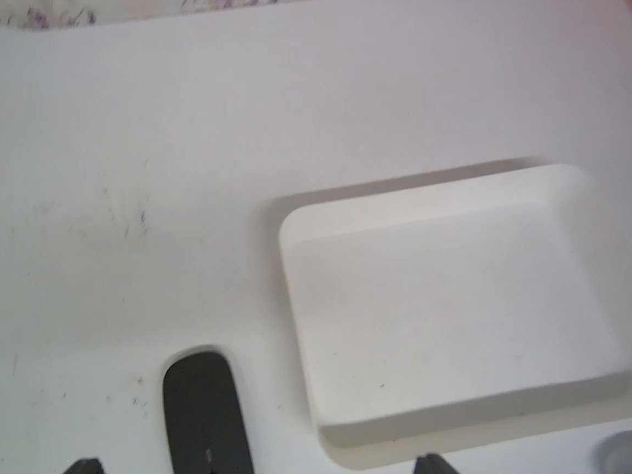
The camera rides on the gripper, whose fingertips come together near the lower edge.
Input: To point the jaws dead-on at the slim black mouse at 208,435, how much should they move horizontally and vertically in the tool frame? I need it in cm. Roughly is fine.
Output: left by 4 centimetres, down by 15 centimetres
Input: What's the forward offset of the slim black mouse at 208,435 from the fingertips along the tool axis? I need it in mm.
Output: 134 millimetres
